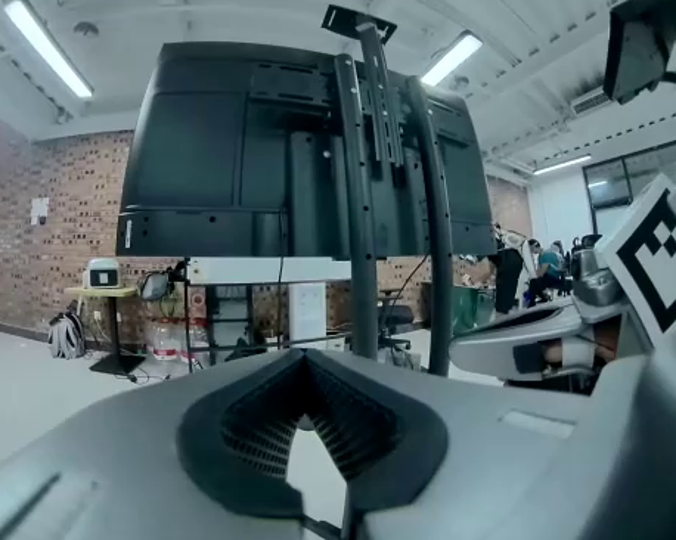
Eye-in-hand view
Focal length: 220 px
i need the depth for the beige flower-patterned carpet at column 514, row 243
There isn't a beige flower-patterned carpet in this view.
Where in the image can you see the big screen?
column 257, row 158
